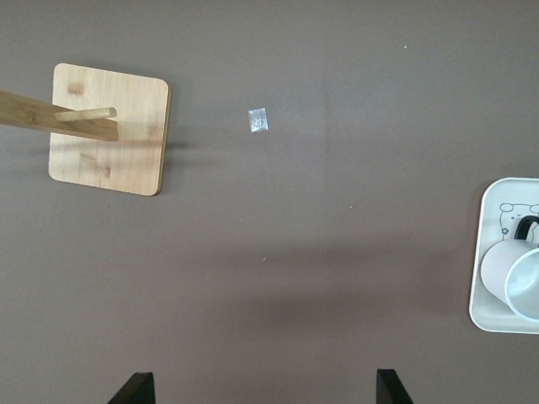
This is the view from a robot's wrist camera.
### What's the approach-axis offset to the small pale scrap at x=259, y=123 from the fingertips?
~37.0 cm

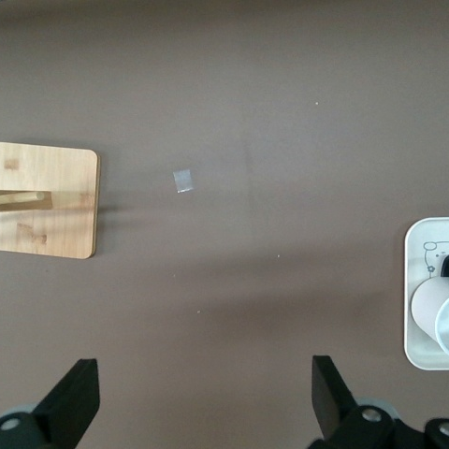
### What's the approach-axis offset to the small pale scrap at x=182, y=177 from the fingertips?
~37.0 cm

